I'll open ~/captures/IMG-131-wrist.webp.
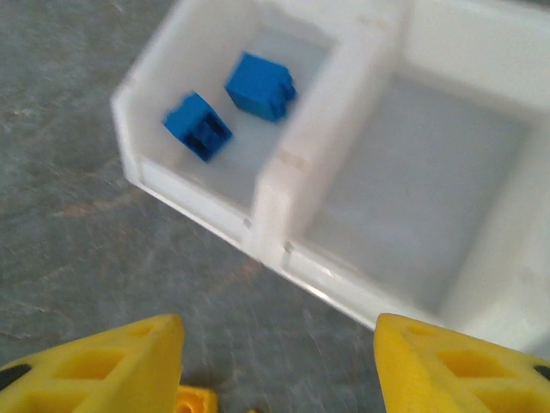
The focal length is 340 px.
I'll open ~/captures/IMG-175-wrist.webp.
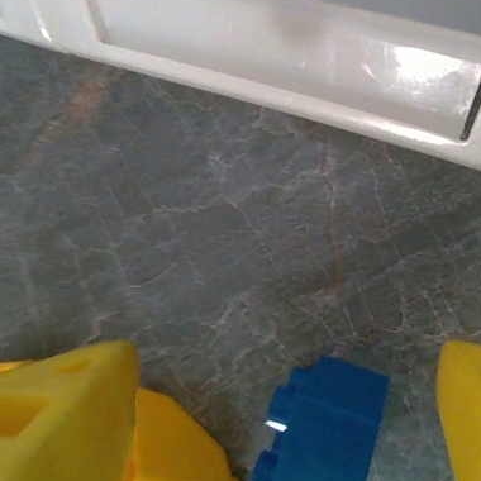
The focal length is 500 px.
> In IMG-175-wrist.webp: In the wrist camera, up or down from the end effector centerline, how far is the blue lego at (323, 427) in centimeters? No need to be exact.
Down: 2 cm
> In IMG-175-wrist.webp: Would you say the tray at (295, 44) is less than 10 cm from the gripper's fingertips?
Yep
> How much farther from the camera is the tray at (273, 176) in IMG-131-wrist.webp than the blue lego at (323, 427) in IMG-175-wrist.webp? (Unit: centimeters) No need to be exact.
7 cm
